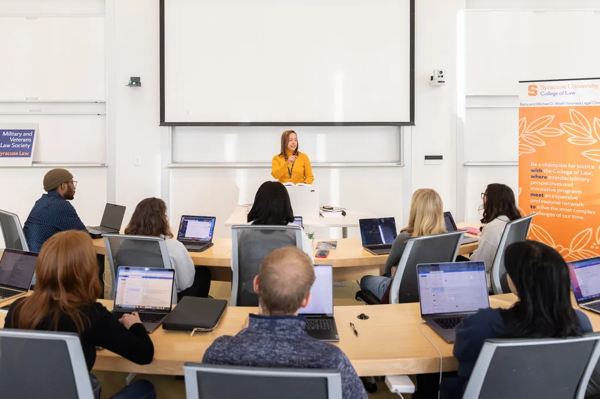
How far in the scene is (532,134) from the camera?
4591 millimetres

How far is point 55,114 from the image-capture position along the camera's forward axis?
5.74 metres

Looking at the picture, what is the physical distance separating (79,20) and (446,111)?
5.15m

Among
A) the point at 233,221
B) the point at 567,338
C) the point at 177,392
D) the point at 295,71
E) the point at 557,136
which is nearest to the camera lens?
the point at 567,338

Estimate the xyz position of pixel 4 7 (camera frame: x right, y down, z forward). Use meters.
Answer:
(-4.01, -2.60, 5.66)

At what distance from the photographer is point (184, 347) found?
63.0 inches

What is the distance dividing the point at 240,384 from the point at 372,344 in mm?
748

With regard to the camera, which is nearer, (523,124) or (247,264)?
(247,264)

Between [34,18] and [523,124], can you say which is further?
[34,18]

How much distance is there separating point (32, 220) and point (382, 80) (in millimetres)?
4339

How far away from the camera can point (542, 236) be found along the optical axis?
4589 mm

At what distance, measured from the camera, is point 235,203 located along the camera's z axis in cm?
582

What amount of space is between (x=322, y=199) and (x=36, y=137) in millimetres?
4037

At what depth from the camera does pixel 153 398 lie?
1.71 m

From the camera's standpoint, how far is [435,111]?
226 inches

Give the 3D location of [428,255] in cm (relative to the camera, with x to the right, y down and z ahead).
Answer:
(75, 33, 247)

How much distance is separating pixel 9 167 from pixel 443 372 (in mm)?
6167

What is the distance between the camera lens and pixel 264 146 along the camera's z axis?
19.0 ft

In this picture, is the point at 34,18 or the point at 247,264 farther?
the point at 34,18

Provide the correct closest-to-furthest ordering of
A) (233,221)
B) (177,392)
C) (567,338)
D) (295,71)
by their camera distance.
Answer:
(567,338)
(177,392)
(233,221)
(295,71)

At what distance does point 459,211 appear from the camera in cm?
588

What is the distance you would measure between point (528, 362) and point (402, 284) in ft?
3.95

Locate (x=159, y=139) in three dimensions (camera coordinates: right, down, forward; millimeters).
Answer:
(-1893, -813, 5651)
